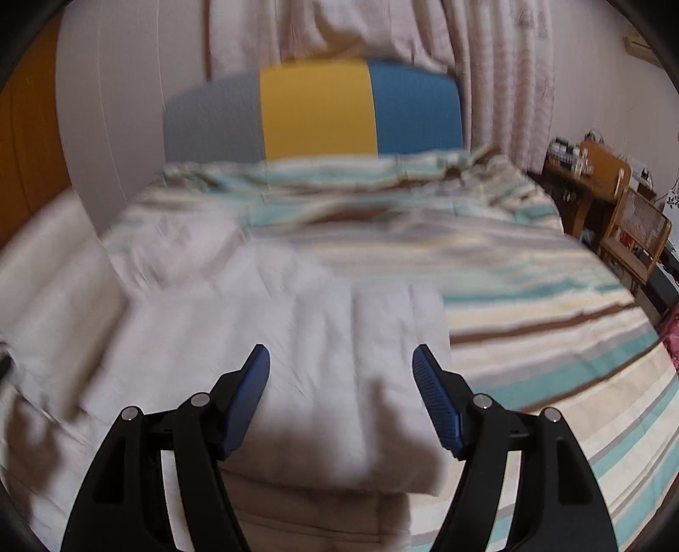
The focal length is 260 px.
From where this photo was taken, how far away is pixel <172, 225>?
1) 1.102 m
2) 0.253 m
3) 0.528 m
2) 0.253 m

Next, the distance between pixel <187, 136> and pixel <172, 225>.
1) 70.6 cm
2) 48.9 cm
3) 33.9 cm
1) 70.6 cm

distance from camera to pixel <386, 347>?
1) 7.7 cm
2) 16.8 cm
2) 16.8 cm

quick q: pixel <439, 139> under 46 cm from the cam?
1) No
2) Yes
1) No

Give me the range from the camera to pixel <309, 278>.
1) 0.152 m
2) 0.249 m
2) 0.249 m

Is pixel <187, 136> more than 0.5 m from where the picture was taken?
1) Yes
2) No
1) Yes

